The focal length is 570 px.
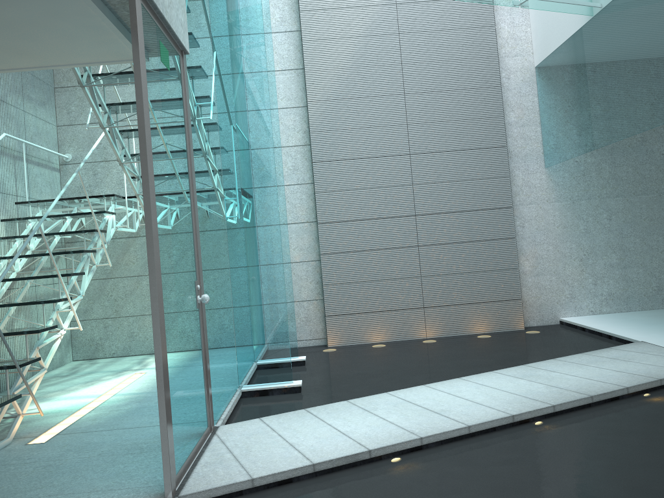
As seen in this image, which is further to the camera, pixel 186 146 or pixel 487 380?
pixel 487 380

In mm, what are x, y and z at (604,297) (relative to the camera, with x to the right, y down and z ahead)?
(2836, 711, 5993)

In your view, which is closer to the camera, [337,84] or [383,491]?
[383,491]

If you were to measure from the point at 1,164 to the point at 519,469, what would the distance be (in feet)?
15.1

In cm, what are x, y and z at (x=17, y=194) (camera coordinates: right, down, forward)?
(-277, -30, 506)

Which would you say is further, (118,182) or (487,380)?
(118,182)

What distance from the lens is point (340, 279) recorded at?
577 centimetres

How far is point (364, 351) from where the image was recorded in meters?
5.33

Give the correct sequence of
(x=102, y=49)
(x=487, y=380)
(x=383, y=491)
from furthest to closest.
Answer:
(x=487, y=380) > (x=102, y=49) > (x=383, y=491)

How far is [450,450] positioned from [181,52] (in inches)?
95.3

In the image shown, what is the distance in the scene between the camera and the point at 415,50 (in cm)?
586

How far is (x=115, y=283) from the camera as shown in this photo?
5.90 meters

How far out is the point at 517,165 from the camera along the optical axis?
6031mm

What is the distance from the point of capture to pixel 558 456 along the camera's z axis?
96.8 inches

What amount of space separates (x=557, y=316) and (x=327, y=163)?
287 centimetres

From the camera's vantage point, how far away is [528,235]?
19.7 ft

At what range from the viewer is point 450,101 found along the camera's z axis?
5.85 m

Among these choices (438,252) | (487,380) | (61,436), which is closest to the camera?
(61,436)

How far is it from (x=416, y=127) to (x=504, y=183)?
105 cm

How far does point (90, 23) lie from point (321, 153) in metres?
3.41

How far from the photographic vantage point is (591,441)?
261 centimetres

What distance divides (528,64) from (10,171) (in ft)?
16.8

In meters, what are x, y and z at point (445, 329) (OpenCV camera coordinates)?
(1.14, 1.00, 5.76)
